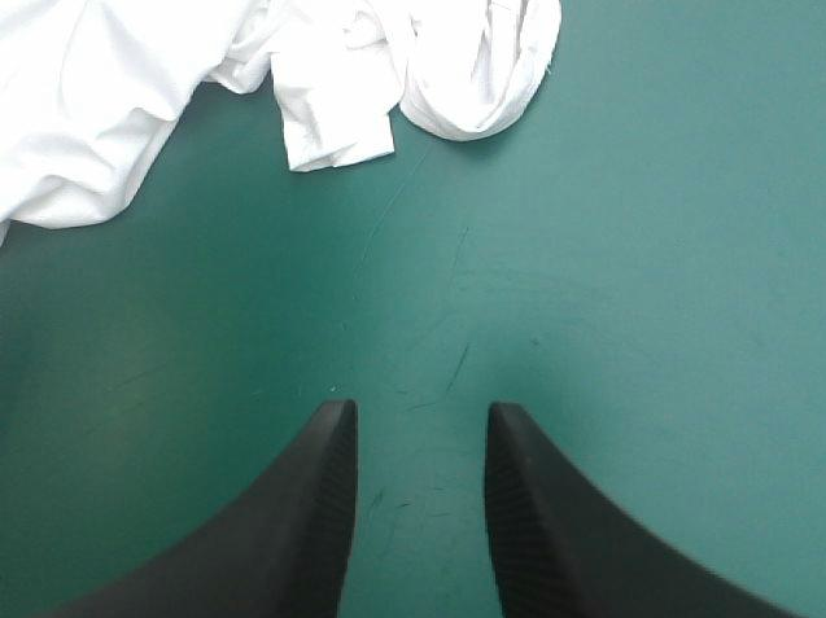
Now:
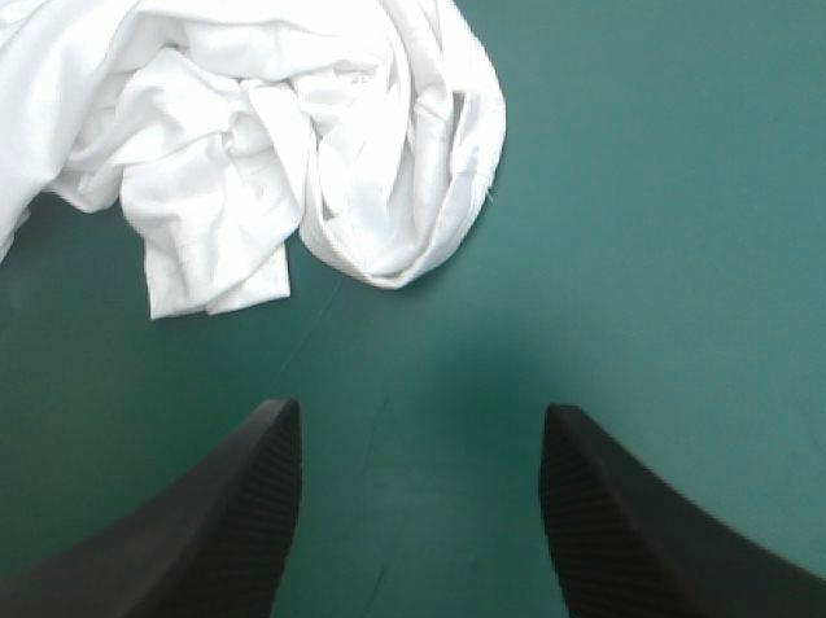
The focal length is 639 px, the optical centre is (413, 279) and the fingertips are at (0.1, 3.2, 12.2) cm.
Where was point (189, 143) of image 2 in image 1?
[321, 35]
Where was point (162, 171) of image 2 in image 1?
[301, 56]
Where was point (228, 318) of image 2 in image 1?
[347, 170]
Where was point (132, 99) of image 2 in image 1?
[281, 2]
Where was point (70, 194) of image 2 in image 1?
[227, 81]
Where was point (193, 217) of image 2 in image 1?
[323, 90]
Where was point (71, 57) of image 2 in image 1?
out of view
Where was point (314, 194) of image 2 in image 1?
[414, 71]
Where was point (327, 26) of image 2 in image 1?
out of view
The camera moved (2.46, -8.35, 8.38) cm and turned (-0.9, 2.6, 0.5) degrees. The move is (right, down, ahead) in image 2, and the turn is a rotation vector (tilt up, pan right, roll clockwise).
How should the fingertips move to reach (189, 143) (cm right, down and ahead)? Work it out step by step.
Same point in image 1: (321, 35)
Lens distortion: small
Corrected for the turn = (321, 35) rotated by (0.9, -2.6, -0.5) degrees = (288, 22)
Disparity in y = 22 - 143 = -121 px
Pixels from centre = 22 - 279 = -257 px
Depth = (focal length × move down - pixels from centre × move ahead) / disparity = (639 × (-8.35) - (-257) × 8.38) / (-121) = (-5335.65 - (-2153.66)) / (-121) = -3181.99 / (-121) = 26.3 cm
Right of the camera ≈ -9.1 cm
Down from the camera ≈ -5.6 cm
Offset = (right, down, depth) - fingertips = (-9.1, -5.6, 26.3) - (0.1, 3.2, 12.2) = (-9.2, -8.8, 14.1) cm
If I closed now, would that point be between the fingertips? no
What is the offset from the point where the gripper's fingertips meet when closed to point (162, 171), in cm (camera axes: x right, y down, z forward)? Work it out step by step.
Same point in image 1: (301, 56)
Lens distortion: small
Corrected for the turn = (301, 56) rotated by (0.9, -2.6, -0.5) degrees = (268, 44)
Disparity in y = 44 - 171 = -127 px
Pixels from centre = 44 - 279 = -235 px
Depth = (focal length × move down - pixels from centre × move ahead) / disparity = (639 × (-8.35) - (-235) × 8.38) / (-127) = (-5335.65 - (-1969.3)) / (-127) = -3366.35 / (-127) = 26.5 cm
Right of the camera = (x - centre x) × depth / focal length = (162 - 413) × 26.5 / 639 = -10.4 cm
Down from the camera = (y - centre y) × depth / focal length = (171 - 279) × 26.5 / 639 = -4.5 cm
Offset = (right, down, depth) - fingertips = (-10.4, -4.5, 26.5) - (0.1, 3.2, 12.2) = (-10.5, -7.7, 14.3) cm
If I closed now, would that point be between the fingertips? no
